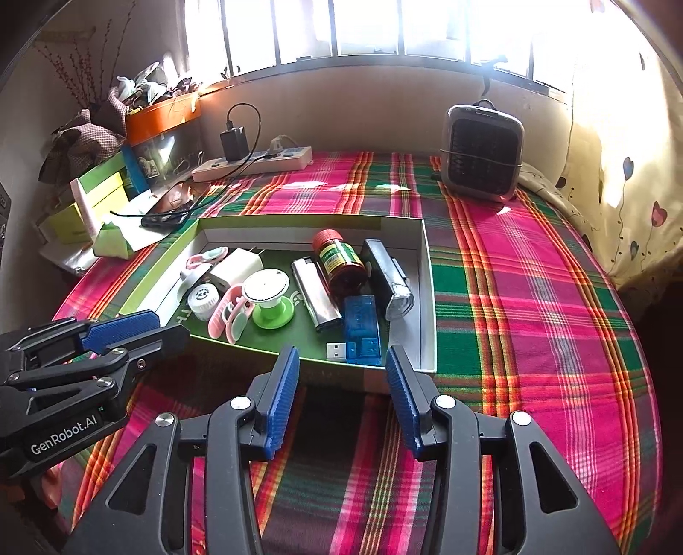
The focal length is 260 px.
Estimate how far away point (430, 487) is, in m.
0.105
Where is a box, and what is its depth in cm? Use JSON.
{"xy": [285, 235], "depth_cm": 25.5}
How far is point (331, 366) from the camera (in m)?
0.131
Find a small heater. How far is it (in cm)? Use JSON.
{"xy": [482, 141], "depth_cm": 27.0}
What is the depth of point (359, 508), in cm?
10.1
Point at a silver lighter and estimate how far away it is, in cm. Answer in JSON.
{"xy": [323, 311], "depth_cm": 18.4}
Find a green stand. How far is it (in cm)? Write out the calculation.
Location: (269, 319)
Edges: (253, 321), (293, 308)
Span in the image = sqrt((293 - 253)^2 + (321 - 308)^2) = 42 px
Actual span: about 3.2 cm
Distance = focal length * actual span / span in the image = 260 * 3.2 / 42 = 19.8 cm
